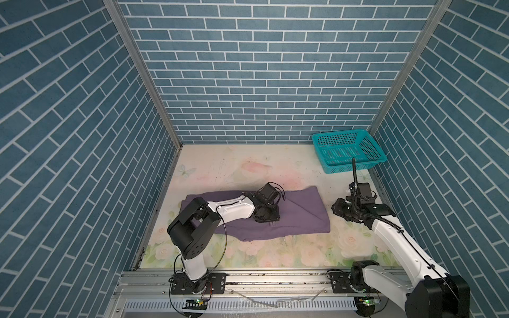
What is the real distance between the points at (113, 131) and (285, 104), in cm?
76.9
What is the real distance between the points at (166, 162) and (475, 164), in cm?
134.0
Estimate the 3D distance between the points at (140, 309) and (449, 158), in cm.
123.6
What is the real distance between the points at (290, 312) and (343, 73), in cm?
102.1
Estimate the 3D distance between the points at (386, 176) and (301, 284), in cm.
72.3
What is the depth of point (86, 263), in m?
0.61
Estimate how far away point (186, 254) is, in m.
0.46
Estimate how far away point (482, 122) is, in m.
0.59
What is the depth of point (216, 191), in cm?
102.4
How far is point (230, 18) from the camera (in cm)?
75.3
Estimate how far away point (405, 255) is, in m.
0.47
